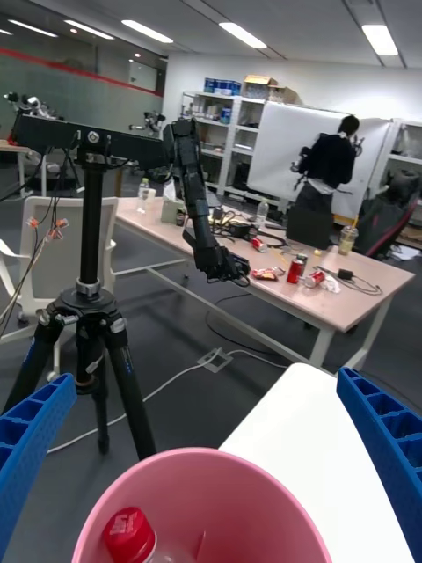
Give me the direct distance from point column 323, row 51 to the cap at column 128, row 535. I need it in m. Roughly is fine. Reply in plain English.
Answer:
Approximately 7.0 metres.
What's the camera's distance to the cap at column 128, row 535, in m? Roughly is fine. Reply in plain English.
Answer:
The camera is 0.2 metres from the cap at column 128, row 535.
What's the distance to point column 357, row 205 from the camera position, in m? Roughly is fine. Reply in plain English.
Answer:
Estimated at 5.6 metres.
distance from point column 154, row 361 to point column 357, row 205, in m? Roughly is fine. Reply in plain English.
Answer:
It comes to 4.8 metres.
